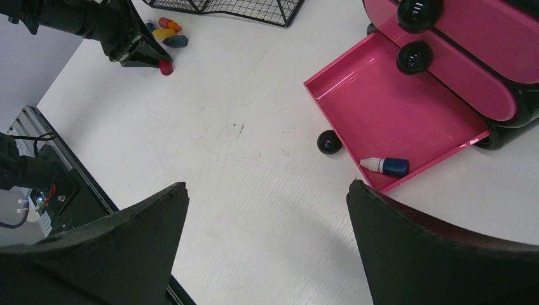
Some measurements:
which direction in depth does the round black knob @ (418, 12) travel to get to the blue-capped marker @ (391, 166): farther from the camera or closer to it?
A: farther B: closer
A

Hey, the gripper's getting a bit close to the round black knob @ (418, 12) — which way should it scoot sideways to back off?
A: right B: left
B

Which sideways direction is away from the blue-capped marker @ (391, 166) for the gripper, left or right?
A: left B: right
A

If a person carried the round black knob @ (418, 12) to the shallow glossy pink plastic drawer @ (397, 117), would they be moving it farther from the camera or closer to the camera?
A: farther B: closer
A

Would a rightward motion of the gripper carry it away from the shallow glossy pink plastic drawer @ (397, 117)?
A: Yes B: No
B

Considering only the vertical axis of the image, is the blue-capped marker @ (391, 166) down or up from the round black knob @ (418, 12)?
A: up B: down
B

